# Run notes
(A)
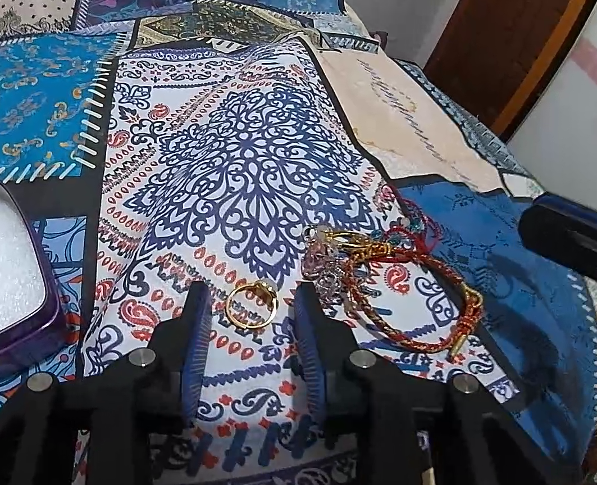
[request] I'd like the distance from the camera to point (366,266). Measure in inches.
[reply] 5.9
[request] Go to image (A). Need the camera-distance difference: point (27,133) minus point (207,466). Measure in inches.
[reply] 3.5
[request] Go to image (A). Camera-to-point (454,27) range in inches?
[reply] 65.7
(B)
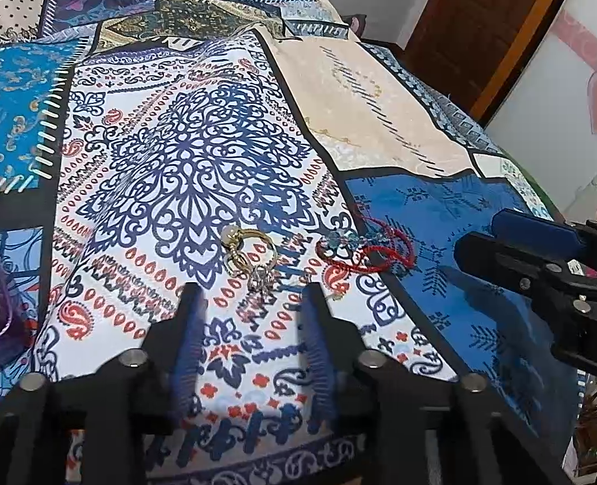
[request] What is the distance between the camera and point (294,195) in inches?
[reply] 6.5
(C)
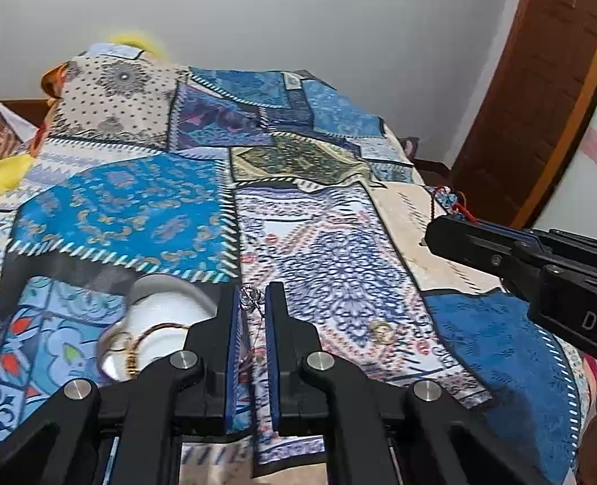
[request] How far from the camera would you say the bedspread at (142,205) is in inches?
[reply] 13.1
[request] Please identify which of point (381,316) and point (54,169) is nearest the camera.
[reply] point (381,316)
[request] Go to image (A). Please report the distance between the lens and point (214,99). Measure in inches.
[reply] 8.5
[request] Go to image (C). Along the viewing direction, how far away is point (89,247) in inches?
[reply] 10.3
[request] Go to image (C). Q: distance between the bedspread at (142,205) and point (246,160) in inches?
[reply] 8.5
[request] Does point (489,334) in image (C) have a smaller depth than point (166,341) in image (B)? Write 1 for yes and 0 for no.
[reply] 0
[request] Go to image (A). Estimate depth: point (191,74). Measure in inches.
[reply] 9.5
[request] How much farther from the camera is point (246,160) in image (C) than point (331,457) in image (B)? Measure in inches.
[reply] 16.4
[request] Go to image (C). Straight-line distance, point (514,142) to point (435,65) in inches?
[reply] 26.0
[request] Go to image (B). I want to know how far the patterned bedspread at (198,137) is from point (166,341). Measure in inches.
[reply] 4.6
